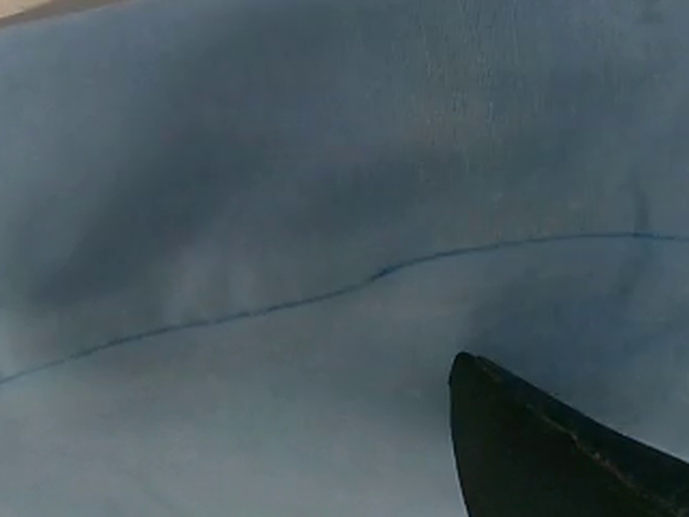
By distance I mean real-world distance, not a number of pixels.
- pixel (x=46, y=65) ↔ pixel (x=97, y=131) distance: 1.5cm
- pixel (x=292, y=13) ↔ pixel (x=550, y=300) distance: 7.0cm
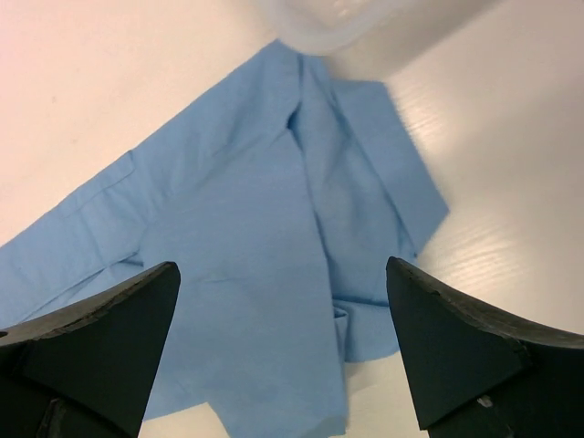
- pixel (x=378, y=16) ↔ pixel (x=81, y=26) distance: 30.6cm
- pixel (x=375, y=229) ↔ pixel (x=378, y=109) distance: 10.1cm
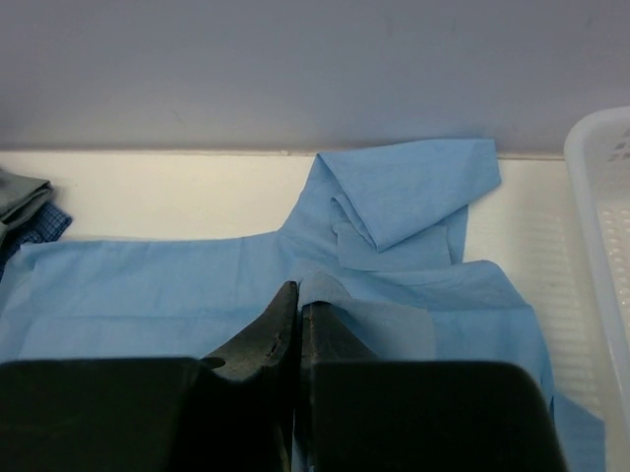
- pixel (x=502, y=352) ↔ pixel (x=609, y=127) distance: 20.2cm
- pixel (x=345, y=61) ↔ pixel (x=419, y=221) distance: 16.2cm
